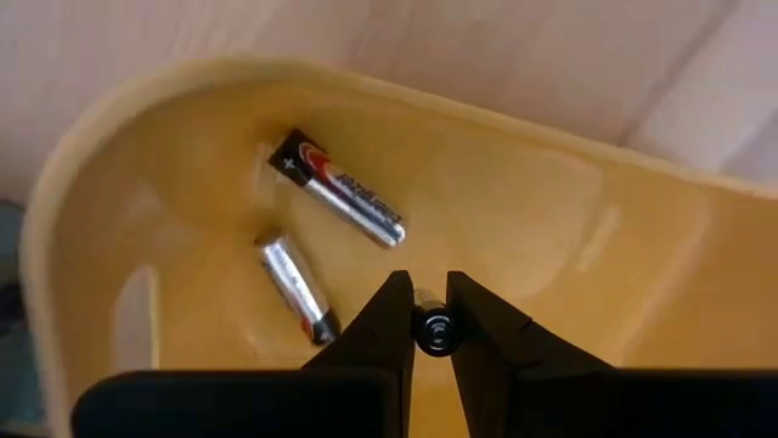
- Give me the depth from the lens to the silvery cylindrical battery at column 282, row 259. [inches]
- approximately 5.5 inches
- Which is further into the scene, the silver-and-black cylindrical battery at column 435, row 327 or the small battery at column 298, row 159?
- the small battery
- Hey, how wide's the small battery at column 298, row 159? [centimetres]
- approximately 1.2 centimetres
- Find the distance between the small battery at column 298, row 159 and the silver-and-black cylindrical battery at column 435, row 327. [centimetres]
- approximately 7.2 centimetres
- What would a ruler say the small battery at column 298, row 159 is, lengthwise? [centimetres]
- approximately 5.3 centimetres
